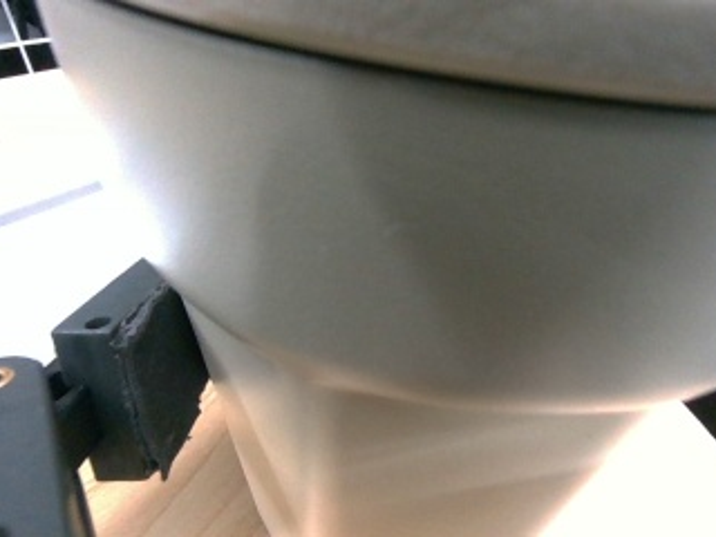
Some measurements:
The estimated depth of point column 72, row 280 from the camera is 191 millimeters.
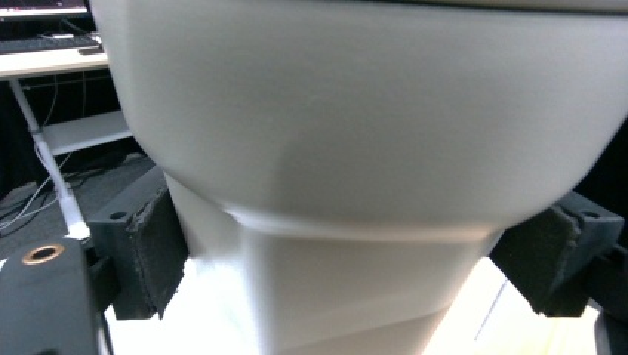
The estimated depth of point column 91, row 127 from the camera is 1648 millimeters.
